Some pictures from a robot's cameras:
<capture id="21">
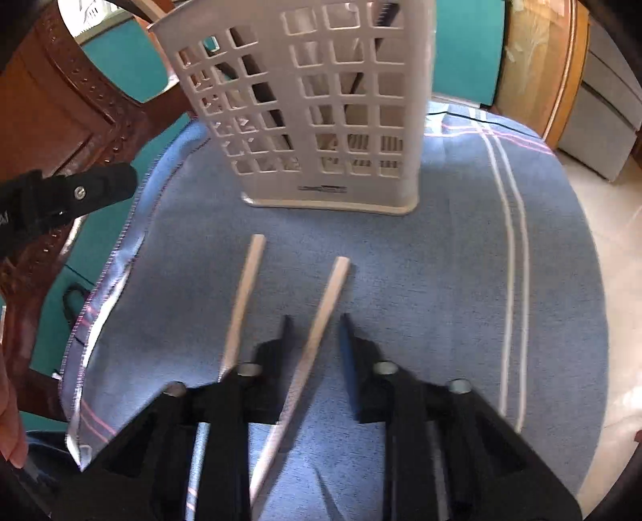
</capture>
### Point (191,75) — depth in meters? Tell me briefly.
The camera is 0.09 m from point (191,75).

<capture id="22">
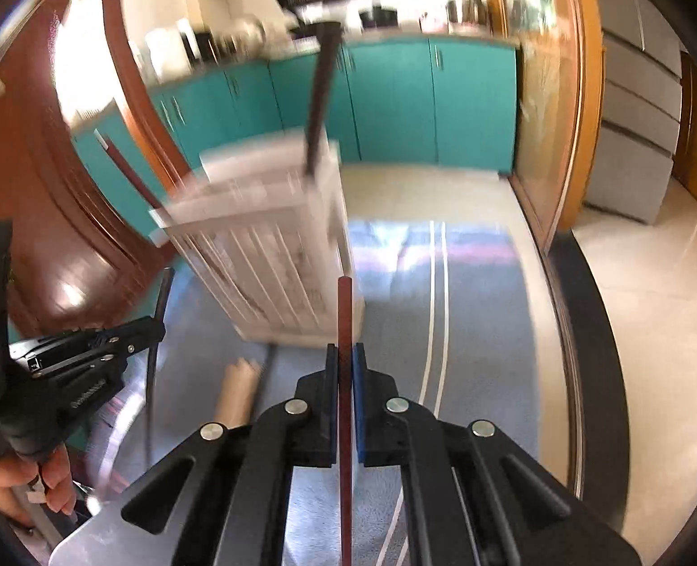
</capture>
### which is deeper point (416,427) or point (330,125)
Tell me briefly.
The farther one is point (330,125).

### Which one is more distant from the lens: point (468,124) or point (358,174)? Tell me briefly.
Farther: point (358,174)

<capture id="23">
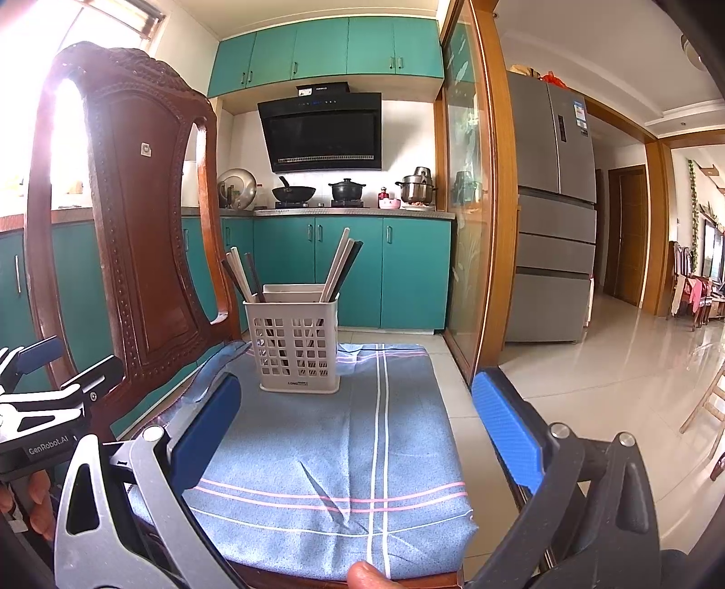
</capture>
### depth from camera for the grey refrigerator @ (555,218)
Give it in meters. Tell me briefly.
It's about 1.35 m away.

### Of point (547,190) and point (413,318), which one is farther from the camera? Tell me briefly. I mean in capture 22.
My answer is point (547,190).

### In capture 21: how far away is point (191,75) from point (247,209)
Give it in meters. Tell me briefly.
Around 0.11 m.

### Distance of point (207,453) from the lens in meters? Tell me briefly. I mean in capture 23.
About 0.07 m.

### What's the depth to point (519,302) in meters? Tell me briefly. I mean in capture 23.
Looks like 1.49 m.

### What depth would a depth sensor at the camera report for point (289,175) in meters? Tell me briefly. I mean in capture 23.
It's 2.00 m away.

